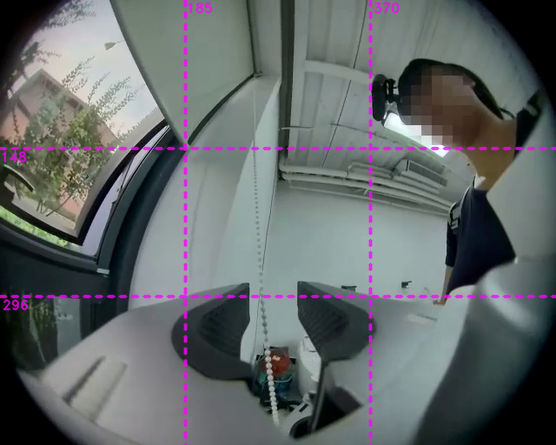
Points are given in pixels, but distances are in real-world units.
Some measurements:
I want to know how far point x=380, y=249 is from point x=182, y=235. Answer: 2.45 m
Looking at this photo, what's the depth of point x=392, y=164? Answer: 1.69 m
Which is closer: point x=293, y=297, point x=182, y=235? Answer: point x=182, y=235
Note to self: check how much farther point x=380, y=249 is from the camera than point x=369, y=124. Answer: 0.49 m
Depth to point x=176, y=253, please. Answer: 0.23 m
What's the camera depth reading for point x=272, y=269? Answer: 1.67 m
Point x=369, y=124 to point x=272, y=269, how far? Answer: 2.30 m
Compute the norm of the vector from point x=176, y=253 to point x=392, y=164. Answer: 2.83 m
